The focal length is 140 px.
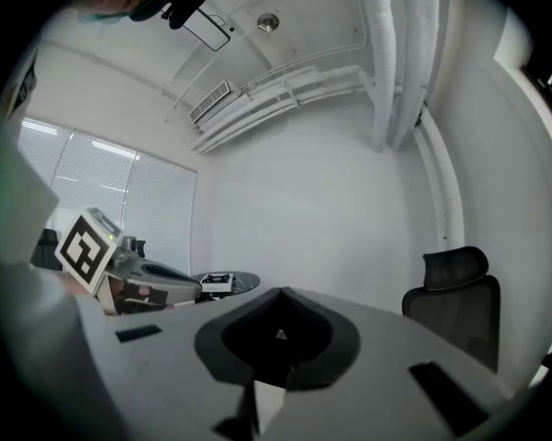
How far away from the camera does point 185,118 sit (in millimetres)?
2023

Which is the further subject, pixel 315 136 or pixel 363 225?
pixel 315 136

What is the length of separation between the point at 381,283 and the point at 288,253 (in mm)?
1021

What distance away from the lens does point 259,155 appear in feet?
6.419

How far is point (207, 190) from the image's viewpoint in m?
2.472

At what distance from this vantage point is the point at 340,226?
1278 mm

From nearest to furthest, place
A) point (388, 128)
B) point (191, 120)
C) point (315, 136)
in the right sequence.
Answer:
point (388, 128) → point (315, 136) → point (191, 120)

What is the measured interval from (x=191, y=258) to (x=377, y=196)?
2803 millimetres

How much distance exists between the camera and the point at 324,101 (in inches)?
59.28

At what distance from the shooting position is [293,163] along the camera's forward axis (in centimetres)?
163.9

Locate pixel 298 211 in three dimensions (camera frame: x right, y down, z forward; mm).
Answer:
(262, -103, 1527)

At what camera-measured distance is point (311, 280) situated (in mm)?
1357

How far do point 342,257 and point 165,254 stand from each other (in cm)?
245.8

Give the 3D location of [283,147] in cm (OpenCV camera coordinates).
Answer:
(10.2, -101.6, 174.9)

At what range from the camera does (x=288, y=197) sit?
1.620 metres

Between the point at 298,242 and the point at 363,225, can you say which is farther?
the point at 298,242

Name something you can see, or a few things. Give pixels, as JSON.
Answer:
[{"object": "wall", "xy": [519, 216]}]

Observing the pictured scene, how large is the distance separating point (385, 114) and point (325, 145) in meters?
0.800
